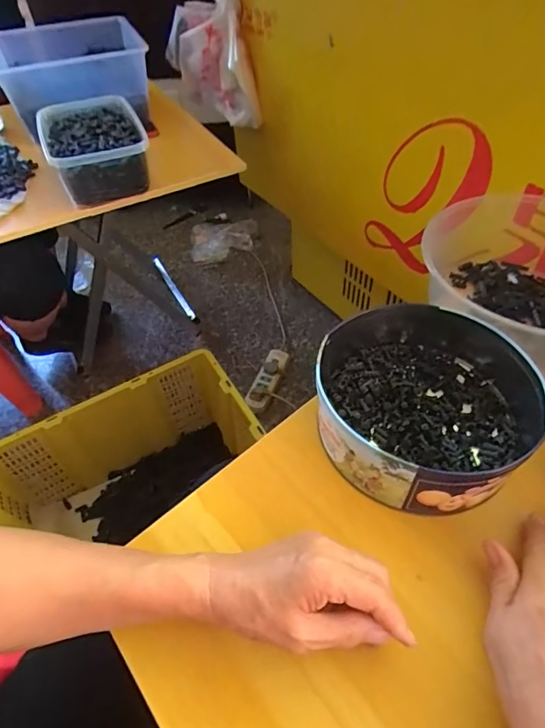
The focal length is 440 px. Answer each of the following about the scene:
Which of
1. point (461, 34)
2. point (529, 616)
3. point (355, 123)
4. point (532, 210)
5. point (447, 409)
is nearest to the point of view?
point (529, 616)

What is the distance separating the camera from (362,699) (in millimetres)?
307

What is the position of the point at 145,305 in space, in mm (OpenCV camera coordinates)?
(-403, -187, 1375)

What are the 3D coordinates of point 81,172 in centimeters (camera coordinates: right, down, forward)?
(-30.3, -30.4, 68.1)

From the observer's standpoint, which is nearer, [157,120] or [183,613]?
[183,613]

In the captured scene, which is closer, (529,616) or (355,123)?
(529,616)

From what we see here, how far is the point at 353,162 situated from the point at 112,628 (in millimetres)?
1276

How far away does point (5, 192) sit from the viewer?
76.2 cm

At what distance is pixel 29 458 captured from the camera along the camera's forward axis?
824mm

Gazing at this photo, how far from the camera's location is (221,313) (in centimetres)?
130.2

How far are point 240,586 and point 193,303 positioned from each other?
43.11 inches

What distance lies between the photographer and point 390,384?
448 mm

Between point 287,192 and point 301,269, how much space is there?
0.253 m

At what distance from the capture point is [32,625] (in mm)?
296

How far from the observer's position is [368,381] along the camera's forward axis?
456 mm

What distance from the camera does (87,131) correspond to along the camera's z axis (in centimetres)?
73.1

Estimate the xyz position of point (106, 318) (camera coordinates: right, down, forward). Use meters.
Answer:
(-0.477, -0.131, 1.251)

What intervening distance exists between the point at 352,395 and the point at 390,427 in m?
0.049

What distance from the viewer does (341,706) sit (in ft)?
0.999

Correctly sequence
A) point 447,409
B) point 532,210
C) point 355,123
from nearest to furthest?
point 447,409 < point 532,210 < point 355,123

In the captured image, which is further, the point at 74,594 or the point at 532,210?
the point at 532,210

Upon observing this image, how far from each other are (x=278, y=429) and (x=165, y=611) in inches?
7.37

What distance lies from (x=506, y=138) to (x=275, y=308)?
29.41 inches
